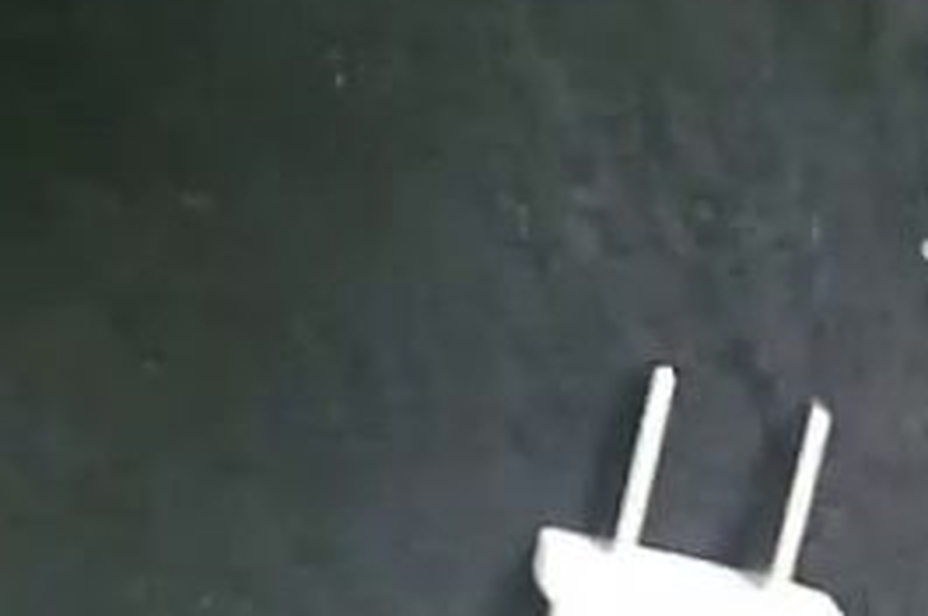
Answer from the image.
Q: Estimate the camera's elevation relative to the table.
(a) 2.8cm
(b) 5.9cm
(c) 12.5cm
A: c
